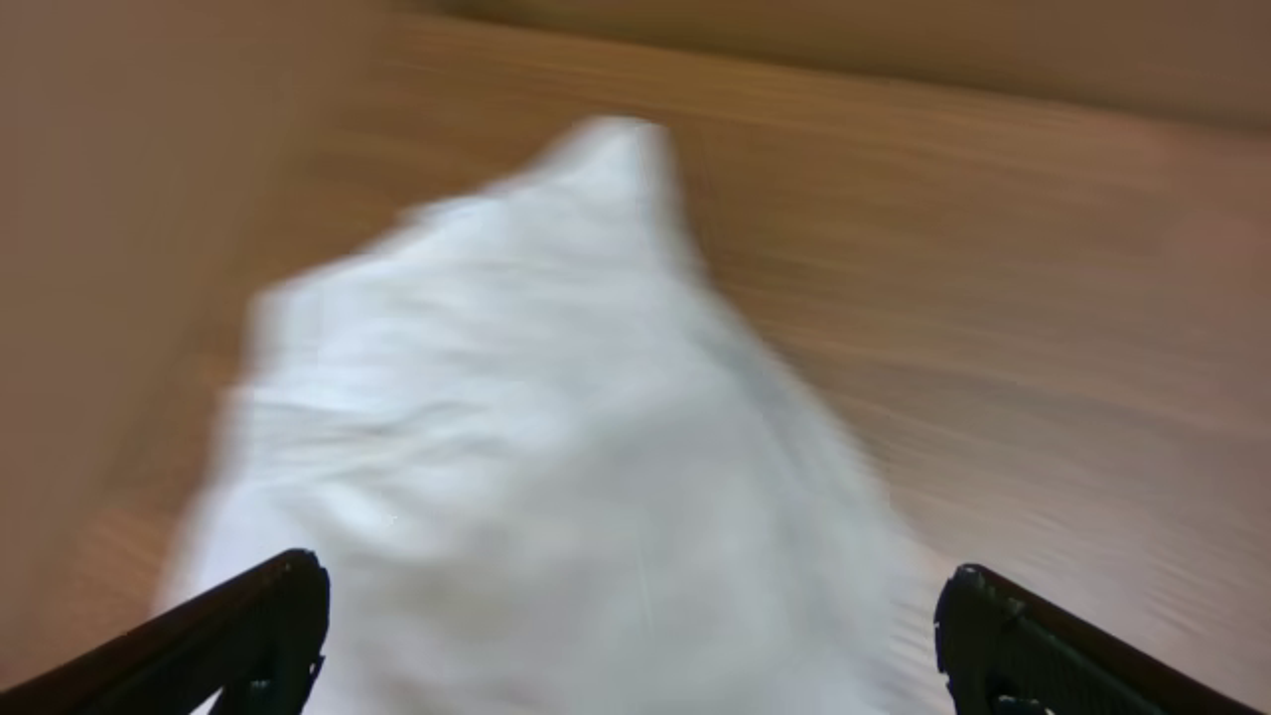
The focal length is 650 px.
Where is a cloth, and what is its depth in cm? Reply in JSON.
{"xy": [580, 497], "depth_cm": 31.3}
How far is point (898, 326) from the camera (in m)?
0.32
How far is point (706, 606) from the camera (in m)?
0.29
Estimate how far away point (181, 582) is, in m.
0.34
